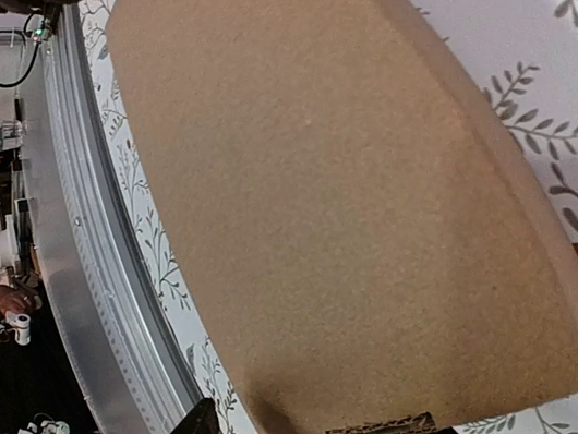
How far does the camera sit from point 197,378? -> It's about 23.4cm away.
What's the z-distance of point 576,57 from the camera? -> 7.1cm or so.
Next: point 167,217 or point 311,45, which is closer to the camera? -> Going with point 311,45.
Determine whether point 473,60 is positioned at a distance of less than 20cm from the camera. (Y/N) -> Y.
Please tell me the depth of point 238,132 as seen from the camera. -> It's about 9.5cm away.
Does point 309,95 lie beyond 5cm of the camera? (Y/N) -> Y.
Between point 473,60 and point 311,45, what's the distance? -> My estimate is 5.2cm.
